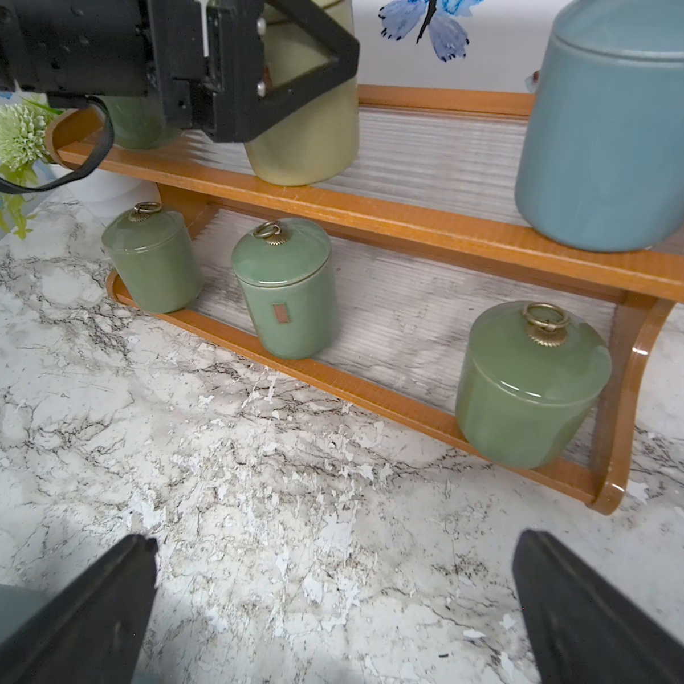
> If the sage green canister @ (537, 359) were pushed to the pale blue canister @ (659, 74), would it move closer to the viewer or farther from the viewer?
closer
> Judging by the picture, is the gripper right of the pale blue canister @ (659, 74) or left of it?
left
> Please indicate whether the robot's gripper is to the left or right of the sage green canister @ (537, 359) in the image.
left
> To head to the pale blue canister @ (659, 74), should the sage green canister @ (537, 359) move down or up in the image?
up
